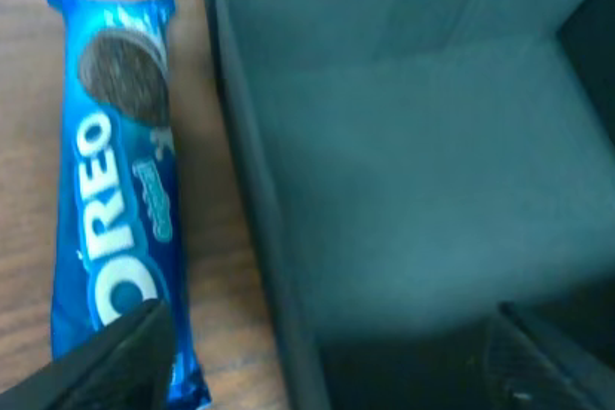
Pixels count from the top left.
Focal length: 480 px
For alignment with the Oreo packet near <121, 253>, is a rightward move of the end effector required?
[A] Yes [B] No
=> [B]
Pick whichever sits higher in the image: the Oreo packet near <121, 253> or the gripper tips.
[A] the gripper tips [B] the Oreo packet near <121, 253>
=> [B]
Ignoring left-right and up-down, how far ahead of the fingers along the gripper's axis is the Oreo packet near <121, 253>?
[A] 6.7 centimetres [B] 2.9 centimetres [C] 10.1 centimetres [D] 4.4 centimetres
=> [A]
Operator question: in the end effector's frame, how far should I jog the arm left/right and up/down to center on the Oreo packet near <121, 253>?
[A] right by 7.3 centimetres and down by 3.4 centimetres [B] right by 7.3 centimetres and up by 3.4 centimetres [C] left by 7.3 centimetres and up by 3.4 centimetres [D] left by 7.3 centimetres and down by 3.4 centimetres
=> [D]
